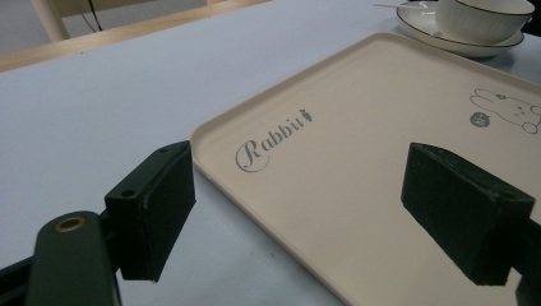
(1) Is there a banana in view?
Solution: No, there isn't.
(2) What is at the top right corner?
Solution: A white bowl or cup on a saucer
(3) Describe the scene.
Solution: A beige tray printed with the word "Rabbit" and a rabbit drawing lies on a pale table. A white bowl or cup with a dark rim sits on a matching saucer behind it. Two dark gripper fingers reach in from the lower edges of the view.
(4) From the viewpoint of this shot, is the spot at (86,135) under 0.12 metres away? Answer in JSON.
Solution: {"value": false}
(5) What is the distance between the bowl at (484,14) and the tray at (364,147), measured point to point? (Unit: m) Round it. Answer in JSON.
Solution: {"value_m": 0.27}
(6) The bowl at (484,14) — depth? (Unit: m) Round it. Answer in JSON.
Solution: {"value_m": 0.35}
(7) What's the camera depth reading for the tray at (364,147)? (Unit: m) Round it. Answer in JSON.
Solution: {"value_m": 0.26}
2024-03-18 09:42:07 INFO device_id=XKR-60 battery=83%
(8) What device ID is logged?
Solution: XKR-60
